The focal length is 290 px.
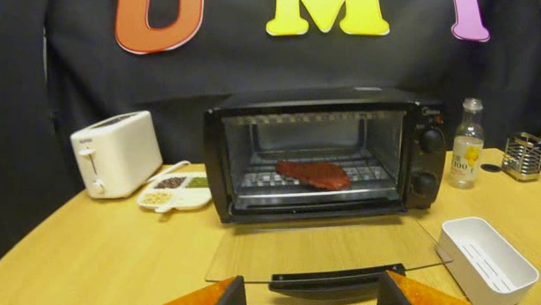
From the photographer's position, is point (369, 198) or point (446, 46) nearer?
point (369, 198)

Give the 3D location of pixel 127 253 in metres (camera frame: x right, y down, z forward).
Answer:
(-0.218, 0.163, 0.352)

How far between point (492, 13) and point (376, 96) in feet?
2.33

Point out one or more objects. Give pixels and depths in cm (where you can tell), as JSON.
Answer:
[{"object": "small bottle", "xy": [467, 145], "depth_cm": 41.0}, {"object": "black electric oven", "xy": [318, 102], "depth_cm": 34.5}, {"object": "wire holder", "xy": [523, 157]}, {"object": "white toaster", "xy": [115, 152], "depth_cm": 49.3}, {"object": "compartment dish", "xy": [175, 190], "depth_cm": 52.2}, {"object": "empty white tray", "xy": [487, 263], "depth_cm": 24.2}]

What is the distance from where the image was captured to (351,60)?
2.225ft

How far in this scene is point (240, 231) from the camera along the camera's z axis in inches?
15.70

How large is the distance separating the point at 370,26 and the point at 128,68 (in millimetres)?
673

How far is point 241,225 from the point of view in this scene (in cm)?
41.4

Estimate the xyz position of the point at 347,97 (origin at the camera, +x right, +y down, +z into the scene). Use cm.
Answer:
(10.4, -8.6, 36.5)

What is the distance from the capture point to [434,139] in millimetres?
327

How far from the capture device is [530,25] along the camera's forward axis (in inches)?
21.61

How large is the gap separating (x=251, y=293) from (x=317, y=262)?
0.305 ft

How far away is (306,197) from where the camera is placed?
40.4cm

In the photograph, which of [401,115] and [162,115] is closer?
[401,115]

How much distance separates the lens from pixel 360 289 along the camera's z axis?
0.771ft

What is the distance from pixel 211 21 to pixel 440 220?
2.377ft

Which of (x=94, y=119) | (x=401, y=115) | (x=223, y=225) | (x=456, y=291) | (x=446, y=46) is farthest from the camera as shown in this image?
(x=94, y=119)

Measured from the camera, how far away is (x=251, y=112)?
35.2 centimetres
